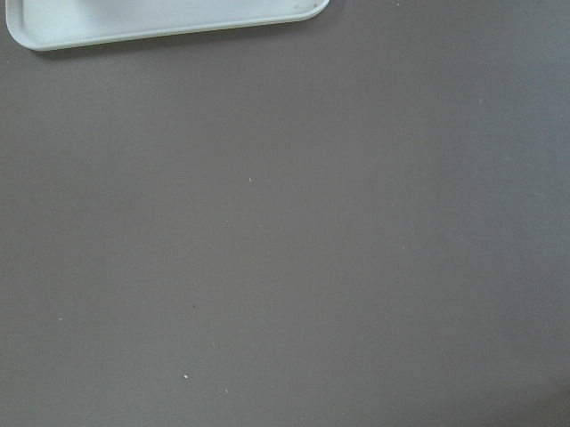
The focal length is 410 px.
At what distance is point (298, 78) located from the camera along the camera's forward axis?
36.9 centimetres

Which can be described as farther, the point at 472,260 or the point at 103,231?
the point at 103,231

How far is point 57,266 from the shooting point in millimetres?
375

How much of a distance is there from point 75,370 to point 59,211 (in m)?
0.144

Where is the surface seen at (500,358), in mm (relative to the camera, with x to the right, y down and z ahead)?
(176, 117, 339)

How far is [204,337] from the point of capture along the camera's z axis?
1.181 ft

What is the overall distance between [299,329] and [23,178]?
0.289 m

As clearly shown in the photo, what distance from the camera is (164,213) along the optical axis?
0.370m

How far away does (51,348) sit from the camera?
370 mm

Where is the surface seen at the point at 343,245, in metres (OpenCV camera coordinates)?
(0.050, 0.025, 0.356)

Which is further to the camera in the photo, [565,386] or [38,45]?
[38,45]

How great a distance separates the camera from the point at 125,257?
371mm

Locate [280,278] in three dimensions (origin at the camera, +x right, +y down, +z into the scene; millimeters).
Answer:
(-5, 54, 358)

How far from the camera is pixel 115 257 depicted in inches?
14.62

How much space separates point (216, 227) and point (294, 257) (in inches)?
2.89

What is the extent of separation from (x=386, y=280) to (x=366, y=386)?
0.295ft

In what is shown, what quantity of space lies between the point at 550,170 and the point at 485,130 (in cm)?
6.3

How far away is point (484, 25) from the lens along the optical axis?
0.358m

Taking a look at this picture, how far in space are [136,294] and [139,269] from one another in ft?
0.075

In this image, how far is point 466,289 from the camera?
0.345m
